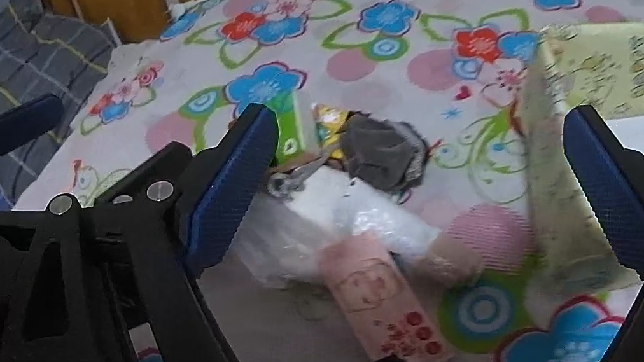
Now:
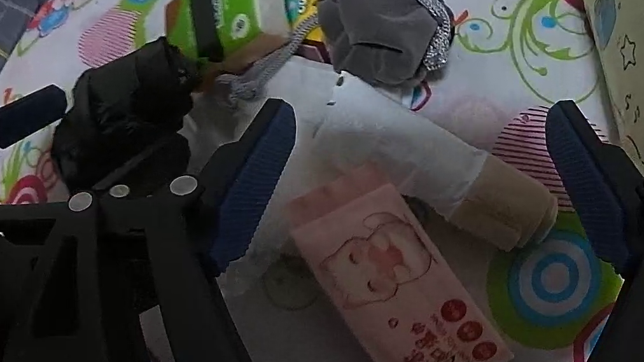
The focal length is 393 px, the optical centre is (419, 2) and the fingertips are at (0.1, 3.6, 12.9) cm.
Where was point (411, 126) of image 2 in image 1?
[394, 211]
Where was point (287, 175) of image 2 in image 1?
[317, 237]
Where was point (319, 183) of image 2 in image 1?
[337, 240]
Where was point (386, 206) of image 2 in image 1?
[377, 255]
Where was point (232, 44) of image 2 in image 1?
[284, 157]
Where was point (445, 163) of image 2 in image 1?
[413, 233]
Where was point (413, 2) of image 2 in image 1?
[399, 138]
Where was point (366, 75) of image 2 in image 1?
[369, 181]
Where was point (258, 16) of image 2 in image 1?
[302, 141]
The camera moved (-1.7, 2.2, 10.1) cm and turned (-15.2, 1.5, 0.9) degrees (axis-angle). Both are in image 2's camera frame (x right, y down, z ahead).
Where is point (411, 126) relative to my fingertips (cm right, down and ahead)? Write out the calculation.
Same point in image 1: (394, 211)
Lens distortion: too large to triangulate
Depth by eye ≈ 13.7 cm
Right of the camera ≈ -0.3 cm
Down from the camera ≈ 4.5 cm
Offset = (right, down, depth) - fingertips = (-0.3, 4.5, 13.7) - (0.1, 3.6, 12.9) = (-0.4, 0.9, 0.8) cm
Between the fingers? maybe
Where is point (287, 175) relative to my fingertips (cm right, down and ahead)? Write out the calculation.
Same point in image 1: (317, 237)
Lens distortion: too large to triangulate
Depth by eye ≈ 13.2 cm
Right of the camera ≈ -5.0 cm
Down from the camera ≈ 6.6 cm
Offset = (right, down, depth) - fingertips = (-5.0, 6.6, 13.2) - (0.1, 3.6, 12.9) = (-5.1, 3.0, 0.3) cm
Between the fingers? no
